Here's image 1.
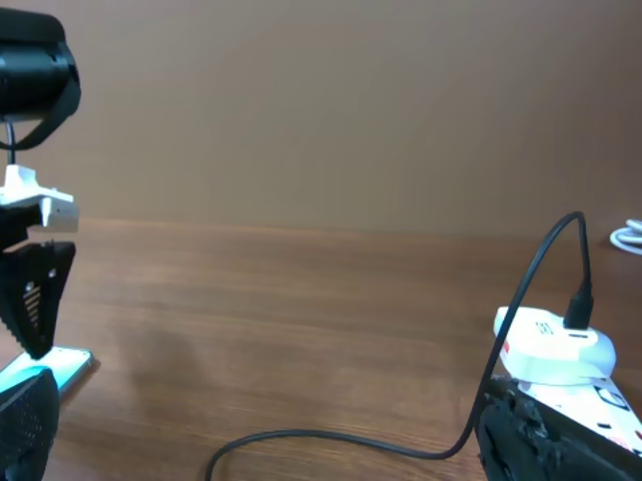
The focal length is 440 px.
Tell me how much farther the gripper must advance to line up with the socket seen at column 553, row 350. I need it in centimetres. Roughly 17.7 cm ahead of the tips.
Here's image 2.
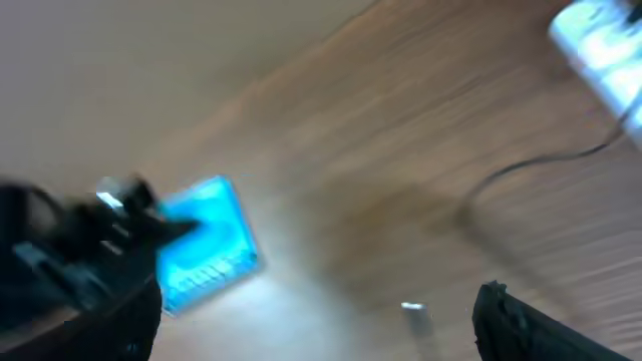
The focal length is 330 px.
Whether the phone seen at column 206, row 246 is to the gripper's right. no
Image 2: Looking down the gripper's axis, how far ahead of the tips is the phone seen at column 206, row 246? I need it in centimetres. 12.1 cm along the approach axis.
